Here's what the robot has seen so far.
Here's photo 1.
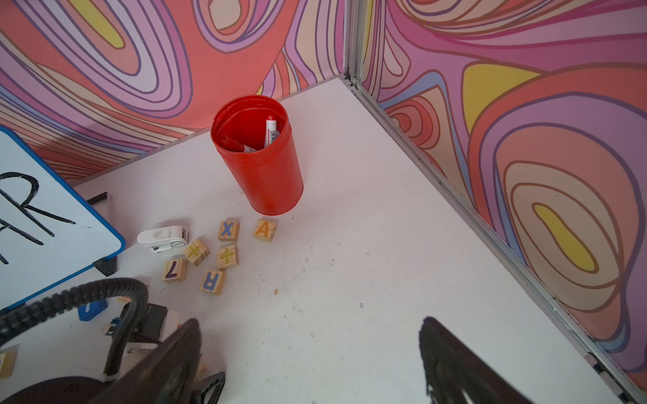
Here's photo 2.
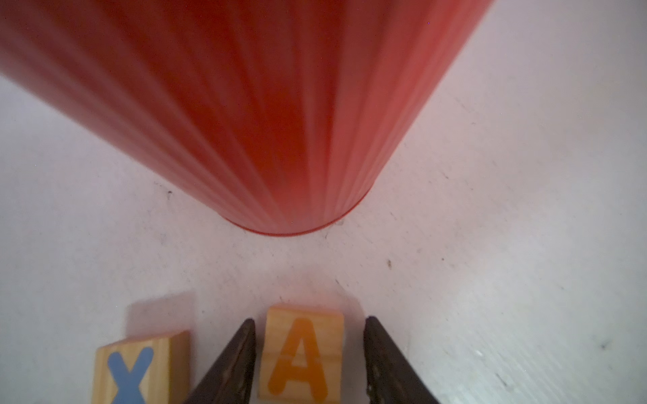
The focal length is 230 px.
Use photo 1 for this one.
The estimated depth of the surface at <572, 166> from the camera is 265 mm.
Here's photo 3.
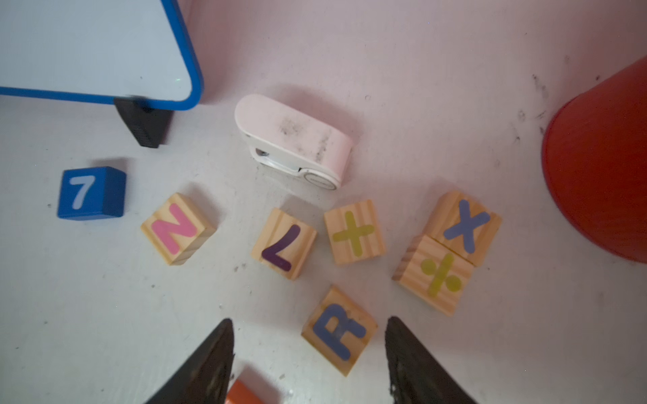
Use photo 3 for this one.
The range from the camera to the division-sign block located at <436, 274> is 125 mm.
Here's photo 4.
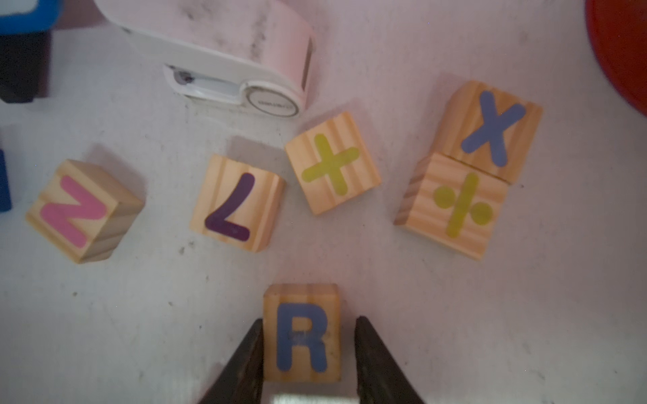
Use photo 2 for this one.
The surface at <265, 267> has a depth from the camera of 108 mm.
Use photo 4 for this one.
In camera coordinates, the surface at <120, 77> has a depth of 109 mm.
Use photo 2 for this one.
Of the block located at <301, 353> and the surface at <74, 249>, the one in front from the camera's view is the block located at <301, 353>.
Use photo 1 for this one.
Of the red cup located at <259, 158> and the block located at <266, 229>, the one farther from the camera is the block.
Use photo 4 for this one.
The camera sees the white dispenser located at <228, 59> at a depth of 75 mm.
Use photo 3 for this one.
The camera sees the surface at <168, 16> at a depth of 113 mm.
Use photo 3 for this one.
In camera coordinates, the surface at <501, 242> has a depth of 139 mm.
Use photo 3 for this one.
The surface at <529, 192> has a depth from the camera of 143 mm.
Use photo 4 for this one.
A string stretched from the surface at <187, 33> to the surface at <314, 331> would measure 105 mm.
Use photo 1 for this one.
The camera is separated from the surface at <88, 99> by 421 mm.
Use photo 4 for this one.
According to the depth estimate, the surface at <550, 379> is 95 mm from the camera.
